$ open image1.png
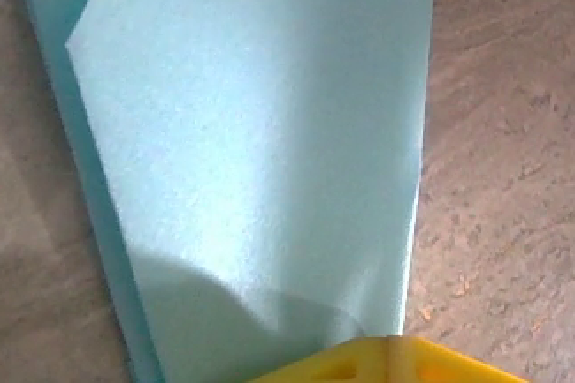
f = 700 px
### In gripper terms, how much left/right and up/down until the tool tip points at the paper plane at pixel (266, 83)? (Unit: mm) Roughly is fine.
13 left; 41 up

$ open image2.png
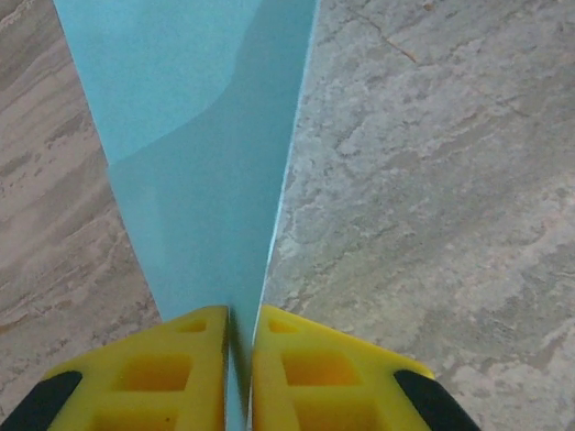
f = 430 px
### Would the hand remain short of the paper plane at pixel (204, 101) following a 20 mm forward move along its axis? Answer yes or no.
Yes.

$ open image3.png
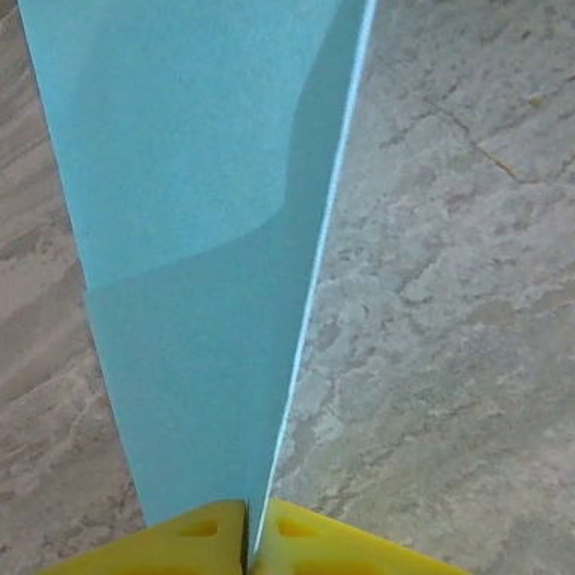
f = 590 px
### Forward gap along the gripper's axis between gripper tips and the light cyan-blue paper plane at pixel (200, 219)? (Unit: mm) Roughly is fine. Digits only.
36

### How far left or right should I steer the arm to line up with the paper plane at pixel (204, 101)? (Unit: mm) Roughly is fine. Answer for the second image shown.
8 left

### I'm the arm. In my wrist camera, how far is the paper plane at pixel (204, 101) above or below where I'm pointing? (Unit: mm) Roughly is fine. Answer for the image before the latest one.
39 up

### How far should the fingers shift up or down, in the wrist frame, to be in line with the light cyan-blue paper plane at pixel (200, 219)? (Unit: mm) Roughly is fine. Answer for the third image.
40 up

